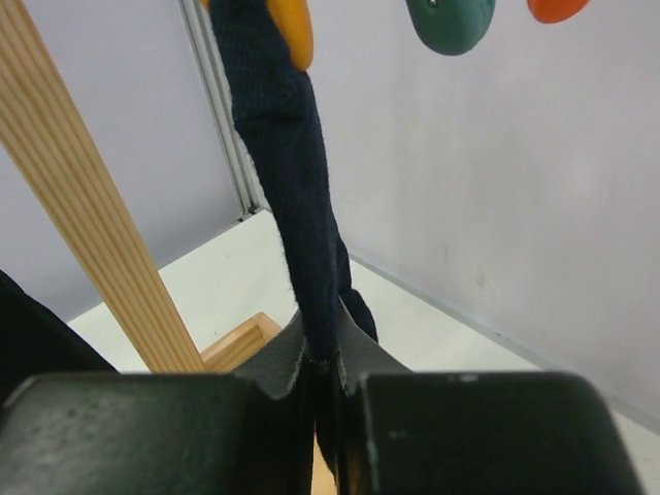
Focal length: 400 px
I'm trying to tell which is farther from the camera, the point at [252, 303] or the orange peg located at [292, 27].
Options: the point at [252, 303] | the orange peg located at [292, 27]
the point at [252, 303]
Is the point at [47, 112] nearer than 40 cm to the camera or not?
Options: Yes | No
Yes
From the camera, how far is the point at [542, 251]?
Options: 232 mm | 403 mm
403 mm
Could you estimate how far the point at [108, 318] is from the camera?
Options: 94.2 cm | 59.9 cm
59.9 cm
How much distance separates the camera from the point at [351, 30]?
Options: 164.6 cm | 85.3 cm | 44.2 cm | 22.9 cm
44.2 cm
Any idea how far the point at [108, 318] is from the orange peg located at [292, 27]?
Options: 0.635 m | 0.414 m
0.635 m
